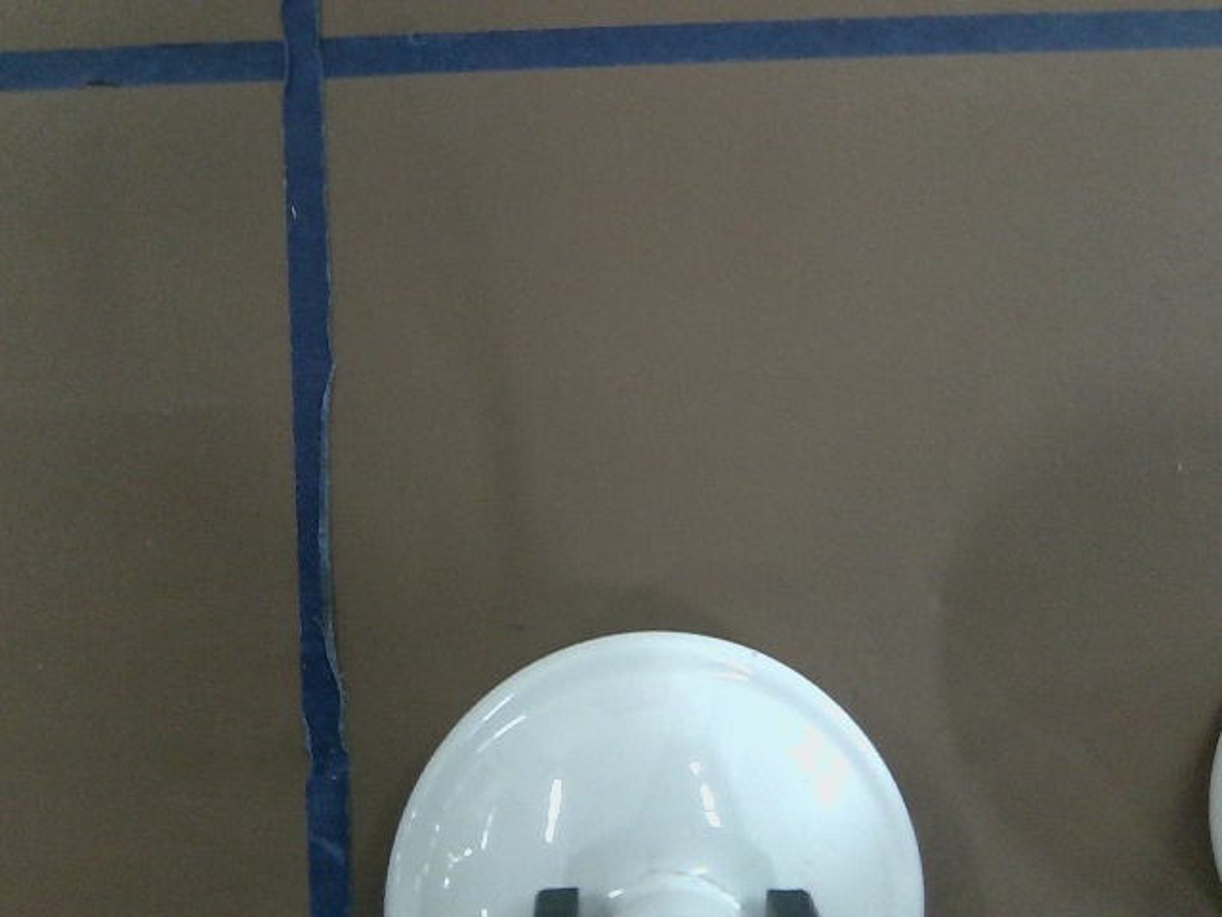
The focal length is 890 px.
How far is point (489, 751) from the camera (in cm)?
18.7
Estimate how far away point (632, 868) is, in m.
0.180
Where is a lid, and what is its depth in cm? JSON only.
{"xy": [650, 784], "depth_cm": 18.4}
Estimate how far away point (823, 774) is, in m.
0.188
